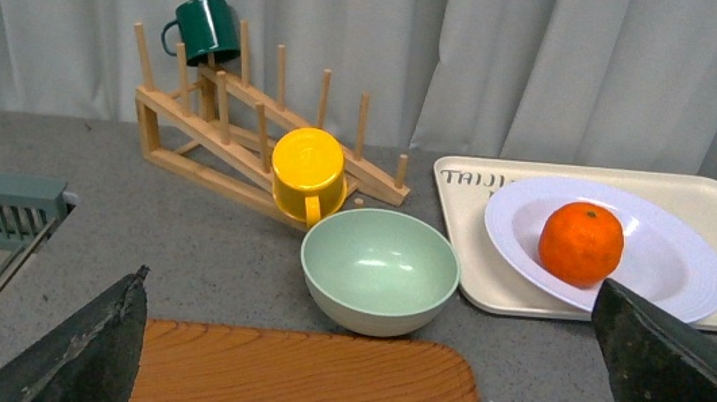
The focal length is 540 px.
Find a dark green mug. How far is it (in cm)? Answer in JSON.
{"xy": [203, 19], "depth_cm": 66.3}
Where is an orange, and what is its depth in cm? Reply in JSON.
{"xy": [581, 243], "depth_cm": 49.7}
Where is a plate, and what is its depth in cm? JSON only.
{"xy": [669, 263], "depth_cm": 56.1}
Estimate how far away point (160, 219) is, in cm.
59.8
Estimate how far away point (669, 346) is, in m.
0.079
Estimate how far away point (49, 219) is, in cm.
61.8
